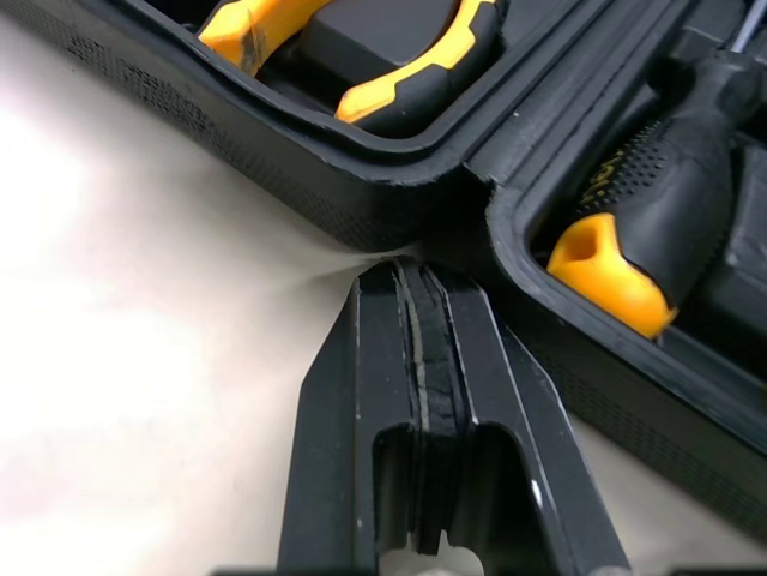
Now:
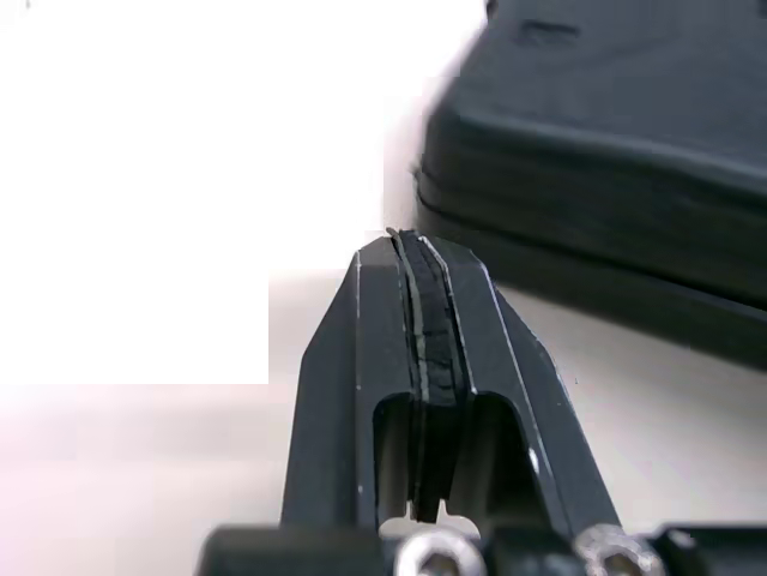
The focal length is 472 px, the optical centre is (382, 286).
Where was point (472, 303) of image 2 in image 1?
on the gripper
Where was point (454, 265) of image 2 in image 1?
on the gripper
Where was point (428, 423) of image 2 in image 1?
on the gripper
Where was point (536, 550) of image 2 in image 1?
on the gripper
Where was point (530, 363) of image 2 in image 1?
on the gripper
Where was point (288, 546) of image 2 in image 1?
on the gripper
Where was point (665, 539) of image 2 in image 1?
on the gripper
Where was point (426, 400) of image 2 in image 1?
on the gripper
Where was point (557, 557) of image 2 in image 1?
on the gripper
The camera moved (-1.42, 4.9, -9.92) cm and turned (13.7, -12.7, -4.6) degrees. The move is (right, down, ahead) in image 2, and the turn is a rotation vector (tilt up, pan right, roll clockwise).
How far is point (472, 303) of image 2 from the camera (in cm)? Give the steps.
Same point in image 1: it moves with the camera, so can't triangulate
Estimated depth ≈ 6.6 cm
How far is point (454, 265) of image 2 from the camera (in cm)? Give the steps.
Same point in image 1: it moves with the camera, so can't triangulate
Estimated depth ≈ 7.2 cm
